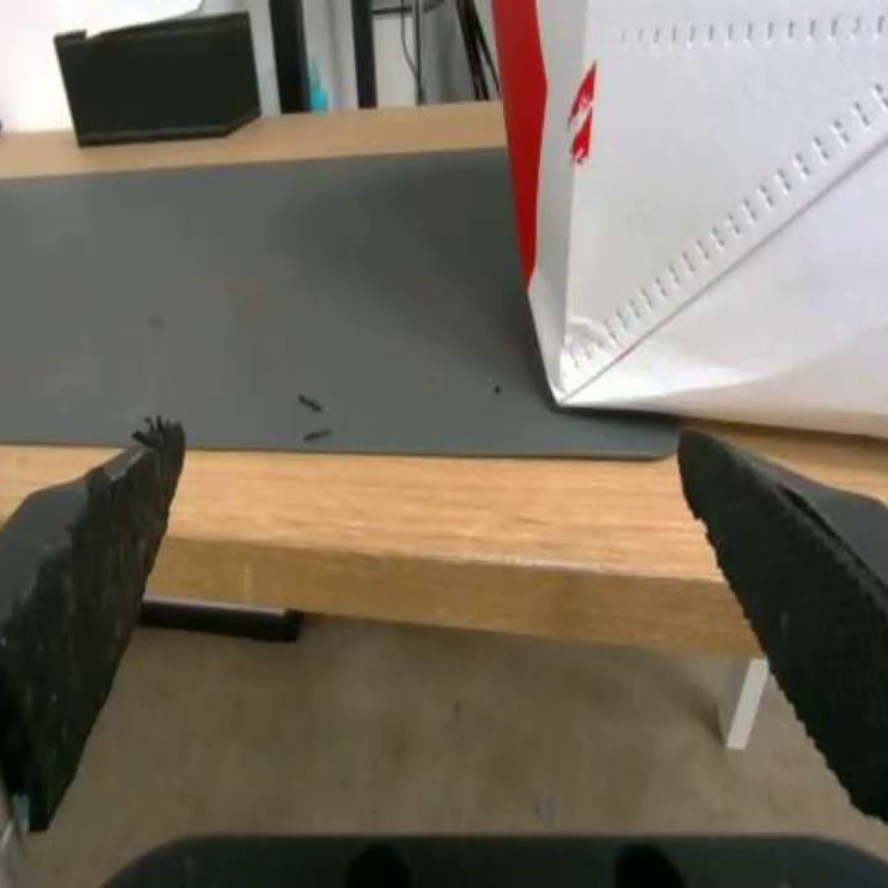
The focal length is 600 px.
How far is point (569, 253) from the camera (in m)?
0.224
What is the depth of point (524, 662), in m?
1.167
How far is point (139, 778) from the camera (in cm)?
108.6
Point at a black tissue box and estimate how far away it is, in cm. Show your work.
Pixel: (176, 78)
Endpoints: (65, 92), (255, 70)
Size in the image = √((255 − 65)² + (92 − 70)²) = 191 px
Real size ≈ 23.0 cm
Distance from the camera = focal length × real size ÷ size in the image = 600 × 23.0 ÷ 191 = 72.3 cm
